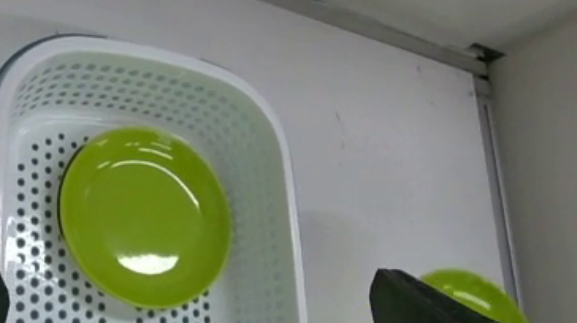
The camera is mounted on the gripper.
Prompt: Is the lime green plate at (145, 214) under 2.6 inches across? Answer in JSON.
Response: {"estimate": false}

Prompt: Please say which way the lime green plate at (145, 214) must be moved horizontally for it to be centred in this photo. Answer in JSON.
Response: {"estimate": "right"}

